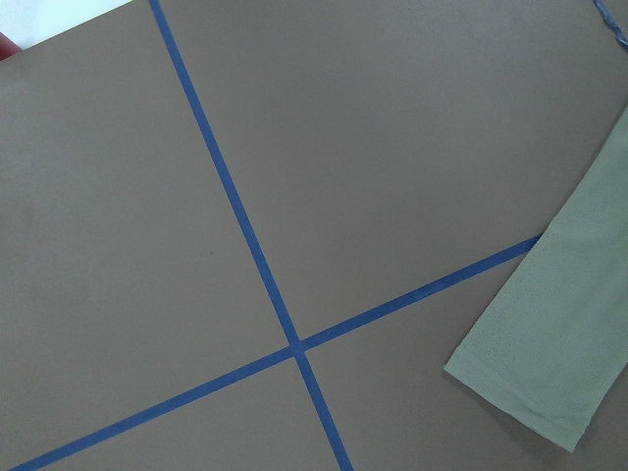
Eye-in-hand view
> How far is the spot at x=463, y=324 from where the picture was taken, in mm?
approximately 402 mm
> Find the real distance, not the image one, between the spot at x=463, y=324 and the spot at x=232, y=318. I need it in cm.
approximately 20.7 cm
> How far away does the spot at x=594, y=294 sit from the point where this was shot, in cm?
approximately 39.8 cm
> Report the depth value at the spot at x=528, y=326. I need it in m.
approximately 0.398 m
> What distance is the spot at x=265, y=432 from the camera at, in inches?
approximately 15.7 in
